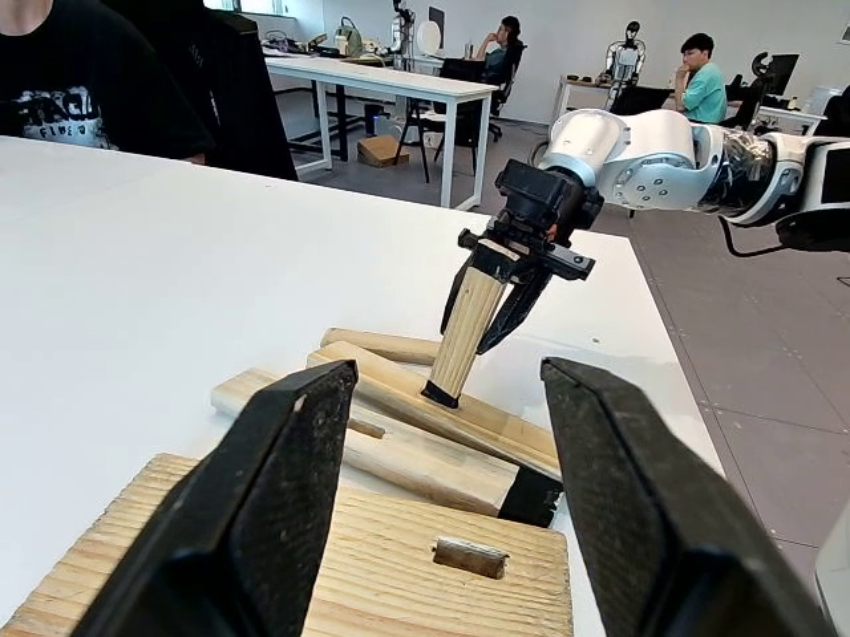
The crossbar at pixel column 465, row 333 is approximately 2.5 centimetres in width.
Lengthwise, the crossbar at pixel column 465, row 333 comes in at around 8.7 centimetres.
The distance separating the crossbar at pixel column 465, row 333 and the slotted seat board at pixel column 400, row 589 is roughly 14.8 centimetres.
Measured from the camera, the closer of the slotted seat board at pixel column 400, row 589 and the crossbar at pixel column 465, row 333 is the slotted seat board.
